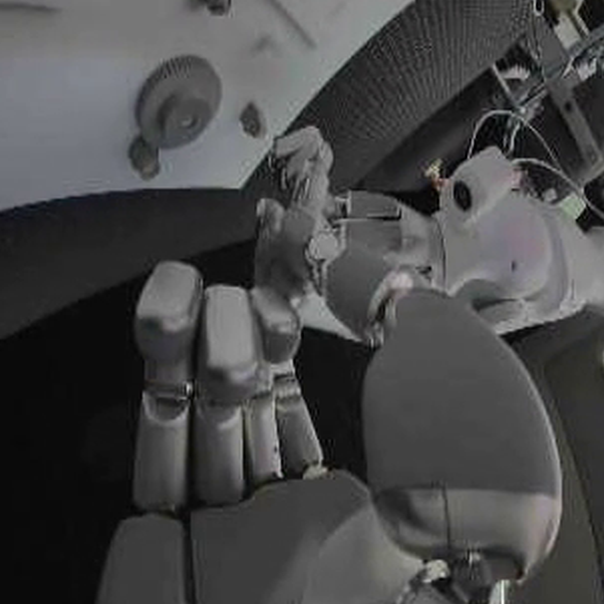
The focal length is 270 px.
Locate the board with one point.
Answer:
[35, 61]

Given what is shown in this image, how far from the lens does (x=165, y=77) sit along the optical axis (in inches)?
5.21

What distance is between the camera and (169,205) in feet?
0.854

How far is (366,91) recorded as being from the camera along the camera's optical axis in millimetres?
312

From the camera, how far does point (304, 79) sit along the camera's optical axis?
0.746ft

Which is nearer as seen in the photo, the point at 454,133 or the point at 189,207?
the point at 189,207

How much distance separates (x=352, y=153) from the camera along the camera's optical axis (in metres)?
0.480

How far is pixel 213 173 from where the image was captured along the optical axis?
0.270 metres

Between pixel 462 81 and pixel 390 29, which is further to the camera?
pixel 462 81

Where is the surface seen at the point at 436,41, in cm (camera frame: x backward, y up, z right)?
(-27.1, 28.5, 17.2)

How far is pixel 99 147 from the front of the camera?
143 mm

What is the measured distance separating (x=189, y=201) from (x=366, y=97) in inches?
9.98

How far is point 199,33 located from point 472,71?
21.84 inches

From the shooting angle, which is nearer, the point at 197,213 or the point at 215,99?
the point at 215,99

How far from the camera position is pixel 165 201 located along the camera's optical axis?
9.86 inches

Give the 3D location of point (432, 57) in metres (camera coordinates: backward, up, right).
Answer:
(-0.304, 0.289, 0.181)

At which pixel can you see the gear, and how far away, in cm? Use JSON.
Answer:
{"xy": [175, 101], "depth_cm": 14.5}

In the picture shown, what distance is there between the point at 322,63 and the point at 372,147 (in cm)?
32.9

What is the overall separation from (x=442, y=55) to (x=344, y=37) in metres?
0.234
